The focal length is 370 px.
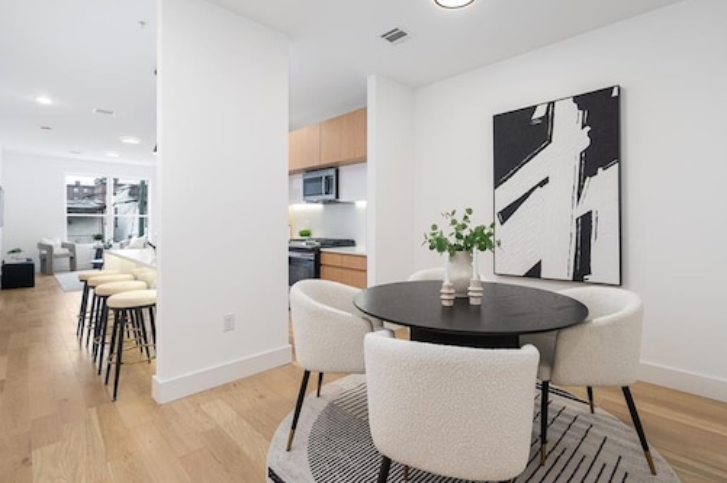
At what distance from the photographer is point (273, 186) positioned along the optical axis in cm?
298

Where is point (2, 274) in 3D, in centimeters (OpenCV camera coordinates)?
(-607, 54, 666)

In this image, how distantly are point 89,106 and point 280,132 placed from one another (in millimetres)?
3847

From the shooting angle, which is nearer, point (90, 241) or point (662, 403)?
point (662, 403)

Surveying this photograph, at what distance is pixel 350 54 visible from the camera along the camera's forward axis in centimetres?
337

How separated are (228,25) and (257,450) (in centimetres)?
275

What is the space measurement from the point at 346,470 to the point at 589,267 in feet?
7.55

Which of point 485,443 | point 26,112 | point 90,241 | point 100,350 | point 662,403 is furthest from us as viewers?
point 90,241

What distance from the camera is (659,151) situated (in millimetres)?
2528

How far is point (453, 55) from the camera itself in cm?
333

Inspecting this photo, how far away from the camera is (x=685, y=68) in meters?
2.39

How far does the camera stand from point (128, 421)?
228 cm

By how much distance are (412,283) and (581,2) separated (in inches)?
89.6

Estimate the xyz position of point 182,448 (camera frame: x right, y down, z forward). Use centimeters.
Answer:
(-92, 105, 201)

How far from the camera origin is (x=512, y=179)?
3.29 meters

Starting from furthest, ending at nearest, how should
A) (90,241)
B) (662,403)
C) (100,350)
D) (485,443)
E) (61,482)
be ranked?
(90,241) > (100,350) > (662,403) > (61,482) > (485,443)

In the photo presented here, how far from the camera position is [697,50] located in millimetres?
2339

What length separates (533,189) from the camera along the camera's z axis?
10.4 feet

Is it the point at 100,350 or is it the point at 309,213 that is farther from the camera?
the point at 309,213

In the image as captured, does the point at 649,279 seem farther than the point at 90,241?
No

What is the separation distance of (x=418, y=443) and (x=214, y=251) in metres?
2.02

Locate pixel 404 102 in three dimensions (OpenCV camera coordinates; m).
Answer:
(0.47, -1.58, 4.13)

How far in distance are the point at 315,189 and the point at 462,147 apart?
2.50 metres
